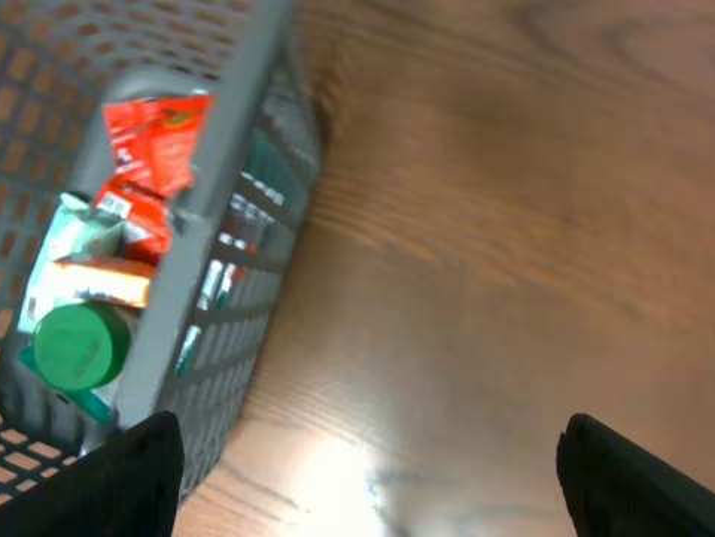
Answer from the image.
Would tapping the green-capped bottle at pixel <78, 346> from the right move it closer to the middle of the image?
[A] yes
[B] no
B
To push the red packet at pixel <148, 132> off the nearer of the photo's left and right edges, which side of it do I poke, right or left?
[A] right
[B] left
A
After applying np.flipud to the image, which would appear higher, the green-capped bottle at pixel <78, 346> or the red packet at pixel <148, 132>?
[A] the green-capped bottle
[B] the red packet
A
Should a planner that only sees the right half of the picture be able to grasp the green-capped bottle at pixel <78, 346>?
[A] no
[B] yes
A
